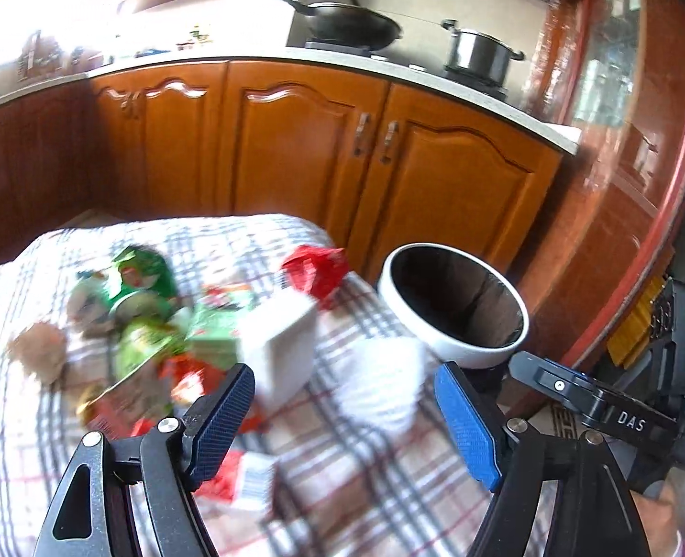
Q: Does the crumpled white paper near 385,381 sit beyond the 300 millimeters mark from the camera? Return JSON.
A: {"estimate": false}
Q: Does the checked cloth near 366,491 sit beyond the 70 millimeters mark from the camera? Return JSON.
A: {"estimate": true}
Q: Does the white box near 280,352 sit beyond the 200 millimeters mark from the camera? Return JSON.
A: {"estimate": false}
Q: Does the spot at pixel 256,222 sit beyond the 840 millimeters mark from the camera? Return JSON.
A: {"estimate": false}
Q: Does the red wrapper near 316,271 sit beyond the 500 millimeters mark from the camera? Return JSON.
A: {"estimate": false}
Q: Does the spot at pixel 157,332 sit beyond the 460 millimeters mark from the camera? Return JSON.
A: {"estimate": false}
